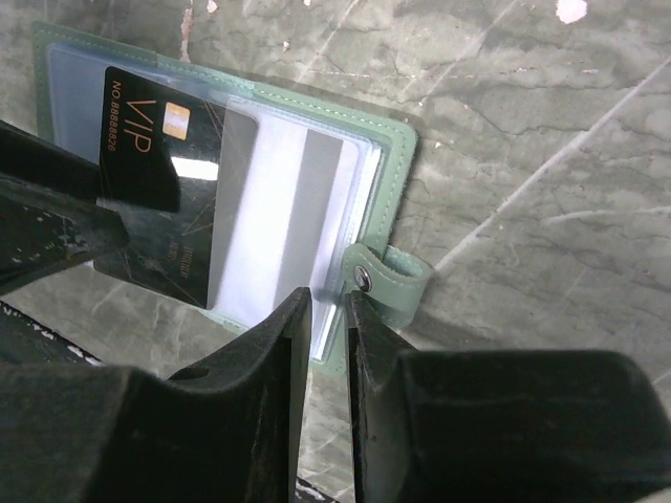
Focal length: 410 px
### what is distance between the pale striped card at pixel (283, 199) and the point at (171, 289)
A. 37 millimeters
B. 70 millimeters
B

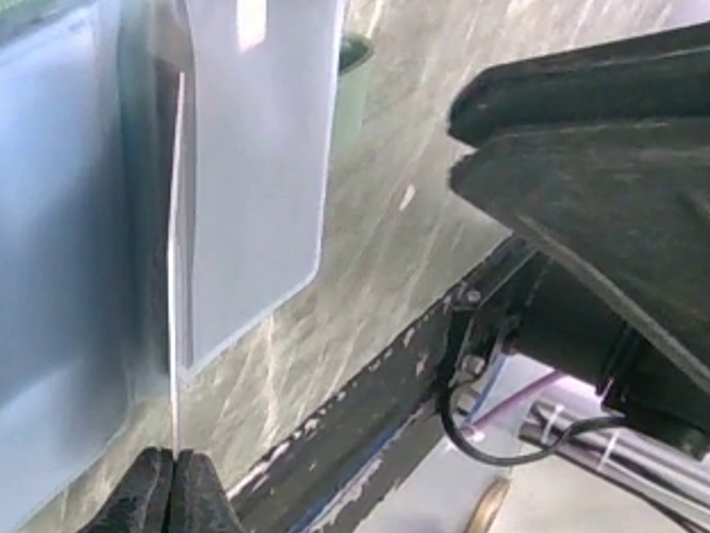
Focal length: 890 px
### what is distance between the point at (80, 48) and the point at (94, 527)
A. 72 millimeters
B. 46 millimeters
A

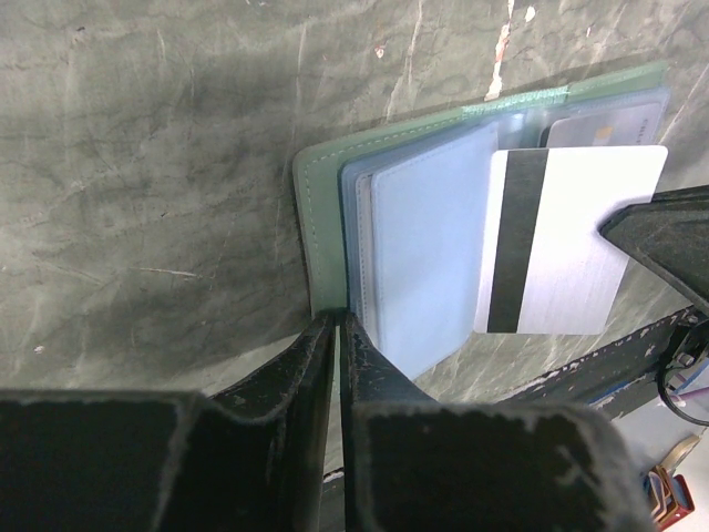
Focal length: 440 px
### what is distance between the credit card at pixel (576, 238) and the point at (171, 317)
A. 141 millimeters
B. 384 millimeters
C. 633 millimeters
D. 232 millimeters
A

